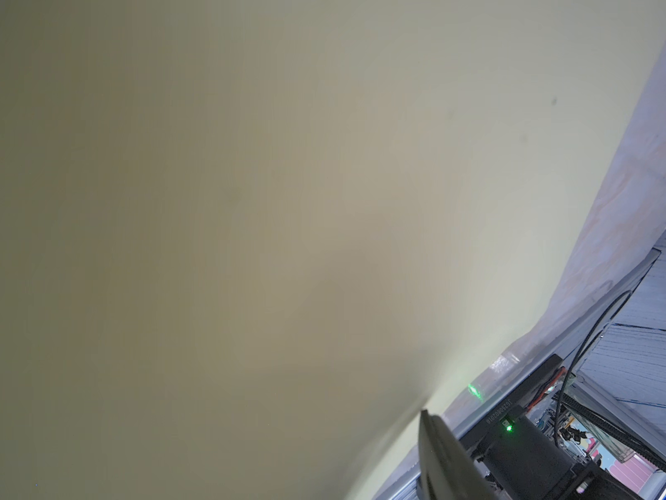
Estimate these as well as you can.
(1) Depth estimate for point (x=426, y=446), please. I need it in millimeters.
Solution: around 82 mm
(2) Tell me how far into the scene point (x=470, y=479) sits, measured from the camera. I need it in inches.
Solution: around 2.3 in
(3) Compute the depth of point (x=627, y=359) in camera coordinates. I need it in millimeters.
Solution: around 409 mm
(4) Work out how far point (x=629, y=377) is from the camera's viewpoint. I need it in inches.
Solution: around 16.3 in
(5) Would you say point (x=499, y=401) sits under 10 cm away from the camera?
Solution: no
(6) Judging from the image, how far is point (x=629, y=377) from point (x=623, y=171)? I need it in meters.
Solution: around 0.536 m
